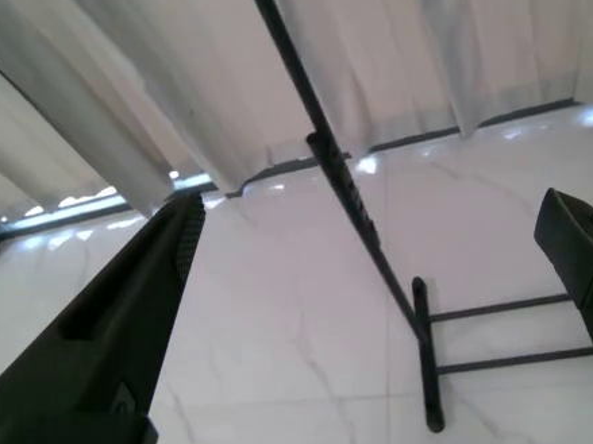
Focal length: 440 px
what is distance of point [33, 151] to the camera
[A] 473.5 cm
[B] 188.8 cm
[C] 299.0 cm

B

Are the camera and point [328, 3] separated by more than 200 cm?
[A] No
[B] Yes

A

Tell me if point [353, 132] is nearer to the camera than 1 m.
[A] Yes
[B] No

B

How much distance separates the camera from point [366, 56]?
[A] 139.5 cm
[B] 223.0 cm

A

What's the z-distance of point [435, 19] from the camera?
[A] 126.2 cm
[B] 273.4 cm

A

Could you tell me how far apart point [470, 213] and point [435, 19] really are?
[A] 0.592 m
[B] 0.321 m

A

